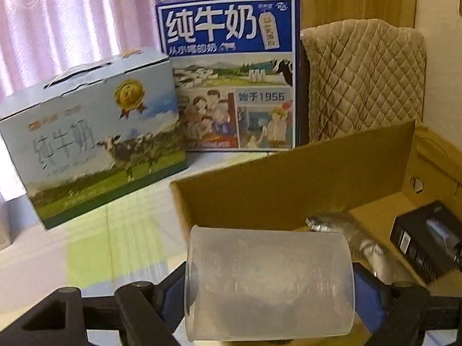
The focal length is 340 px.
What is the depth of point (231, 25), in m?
0.47
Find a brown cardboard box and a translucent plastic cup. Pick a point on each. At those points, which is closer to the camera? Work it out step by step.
Brown cardboard box: pixel (369, 175), depth ≈ 44.9 cm
Translucent plastic cup: pixel (250, 283), depth ≈ 12.8 cm
Compare the depths: 12.8 < 44.9
Answer: translucent plastic cup
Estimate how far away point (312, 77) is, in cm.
63.6
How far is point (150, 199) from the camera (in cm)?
50.7
